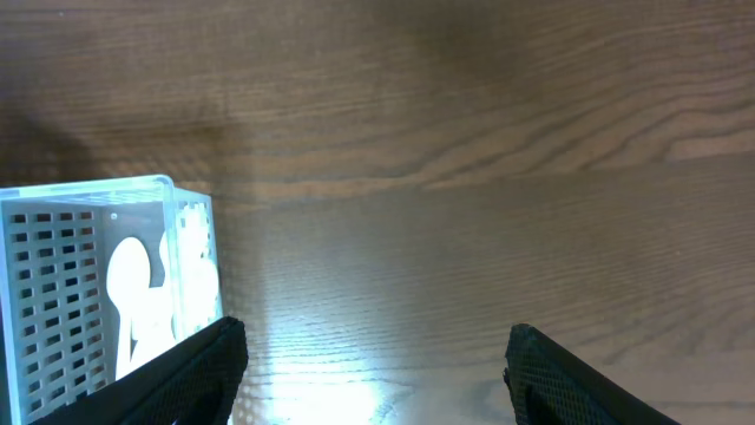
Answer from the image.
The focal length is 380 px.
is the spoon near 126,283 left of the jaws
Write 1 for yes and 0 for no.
1
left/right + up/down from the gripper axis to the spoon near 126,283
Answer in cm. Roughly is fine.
22 cm left, then 13 cm down
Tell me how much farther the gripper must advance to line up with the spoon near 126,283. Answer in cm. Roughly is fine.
about 21 cm
